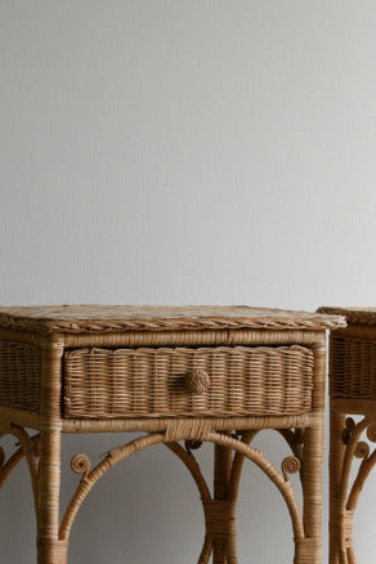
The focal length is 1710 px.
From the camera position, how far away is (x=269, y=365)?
262cm

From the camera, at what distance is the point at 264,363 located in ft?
8.57

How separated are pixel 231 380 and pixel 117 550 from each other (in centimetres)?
61

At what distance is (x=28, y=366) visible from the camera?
2.54 m

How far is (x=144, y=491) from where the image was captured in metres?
3.09

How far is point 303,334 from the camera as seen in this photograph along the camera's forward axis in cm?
264

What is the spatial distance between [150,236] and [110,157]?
158 millimetres

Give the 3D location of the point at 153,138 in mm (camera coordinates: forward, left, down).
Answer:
(3079, 61, -258)

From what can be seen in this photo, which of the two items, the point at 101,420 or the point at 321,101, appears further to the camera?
the point at 321,101

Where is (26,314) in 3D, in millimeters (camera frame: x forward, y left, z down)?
(2543, 237, 48)

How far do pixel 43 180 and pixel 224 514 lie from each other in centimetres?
66

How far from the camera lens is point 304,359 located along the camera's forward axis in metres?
2.65

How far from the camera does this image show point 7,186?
9.87 ft

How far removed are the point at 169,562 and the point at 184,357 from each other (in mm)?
668

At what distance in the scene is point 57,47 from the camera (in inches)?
119

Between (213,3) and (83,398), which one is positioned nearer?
(83,398)

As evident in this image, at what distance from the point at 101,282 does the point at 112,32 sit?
0.45 m

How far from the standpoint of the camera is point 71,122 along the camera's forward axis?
304cm

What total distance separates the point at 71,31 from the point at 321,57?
470 millimetres

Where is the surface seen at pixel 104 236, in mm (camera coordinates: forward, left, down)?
(3059, 147, -81)

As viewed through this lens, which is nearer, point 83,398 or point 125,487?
point 83,398
